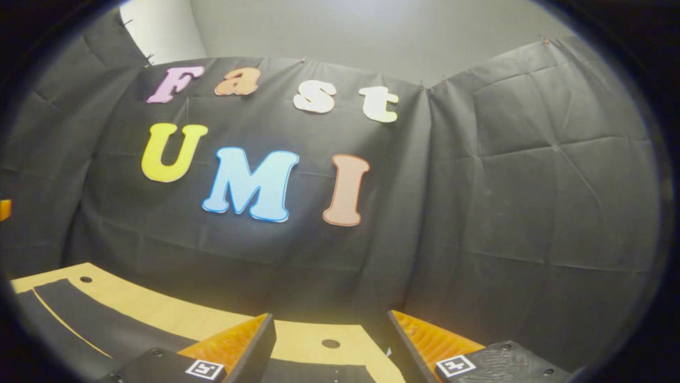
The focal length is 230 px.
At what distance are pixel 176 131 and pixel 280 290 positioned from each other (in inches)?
35.70

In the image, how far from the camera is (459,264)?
0.632 meters

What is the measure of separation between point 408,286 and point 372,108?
930 millimetres

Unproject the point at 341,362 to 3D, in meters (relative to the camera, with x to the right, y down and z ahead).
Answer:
(0.010, 0.466, 0.387)

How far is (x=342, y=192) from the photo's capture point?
84.8 cm

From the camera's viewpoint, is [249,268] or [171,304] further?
[249,268]

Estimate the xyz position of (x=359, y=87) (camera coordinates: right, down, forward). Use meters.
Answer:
(0.105, -0.615, 1.036)

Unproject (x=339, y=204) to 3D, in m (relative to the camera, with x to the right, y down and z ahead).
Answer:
(-0.002, 0.056, 0.835)

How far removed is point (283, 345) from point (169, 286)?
1.849ft

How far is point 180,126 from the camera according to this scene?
78.8 centimetres

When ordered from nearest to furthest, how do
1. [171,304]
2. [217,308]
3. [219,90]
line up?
[171,304] < [217,308] < [219,90]

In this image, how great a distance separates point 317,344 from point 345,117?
98.3cm

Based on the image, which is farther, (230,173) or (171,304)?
(230,173)

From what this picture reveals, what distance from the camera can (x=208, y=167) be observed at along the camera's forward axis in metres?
0.772

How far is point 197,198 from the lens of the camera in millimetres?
731

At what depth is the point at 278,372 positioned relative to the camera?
0.297m

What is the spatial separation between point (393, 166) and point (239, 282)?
2.686 feet

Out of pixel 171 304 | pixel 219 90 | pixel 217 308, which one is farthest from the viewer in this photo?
pixel 219 90

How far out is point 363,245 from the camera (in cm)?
85.7

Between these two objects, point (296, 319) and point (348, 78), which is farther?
point (348, 78)

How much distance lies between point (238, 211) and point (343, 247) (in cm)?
42.8

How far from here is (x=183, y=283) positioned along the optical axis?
2.073 feet

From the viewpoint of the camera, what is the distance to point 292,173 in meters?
0.830
